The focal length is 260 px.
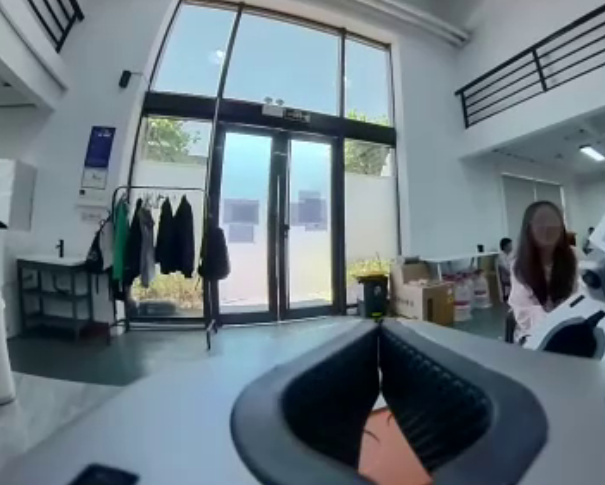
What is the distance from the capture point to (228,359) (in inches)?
89.73

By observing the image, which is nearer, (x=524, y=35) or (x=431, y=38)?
(x=524, y=35)

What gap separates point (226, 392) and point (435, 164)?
12.077 feet

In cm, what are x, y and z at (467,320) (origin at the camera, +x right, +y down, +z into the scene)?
(189.6, 100.6, 266.8)

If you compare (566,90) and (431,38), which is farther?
(431,38)

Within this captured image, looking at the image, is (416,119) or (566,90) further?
(416,119)

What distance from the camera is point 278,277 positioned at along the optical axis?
10.685 ft

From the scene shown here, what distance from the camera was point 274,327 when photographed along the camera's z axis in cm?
311.3

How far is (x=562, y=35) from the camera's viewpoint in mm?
1513

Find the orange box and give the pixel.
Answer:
[393, 463]

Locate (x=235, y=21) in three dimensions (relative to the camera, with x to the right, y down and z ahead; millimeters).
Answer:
(-1131, -2960, 2929)

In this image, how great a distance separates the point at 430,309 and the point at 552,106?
2971mm

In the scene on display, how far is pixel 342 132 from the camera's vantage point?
129.52 inches

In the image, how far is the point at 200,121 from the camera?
9.699 feet

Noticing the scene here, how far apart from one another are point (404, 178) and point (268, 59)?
2518 millimetres

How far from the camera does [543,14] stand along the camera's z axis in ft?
5.359

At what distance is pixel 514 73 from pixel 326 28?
2.961 m

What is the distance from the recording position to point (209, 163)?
9.783ft
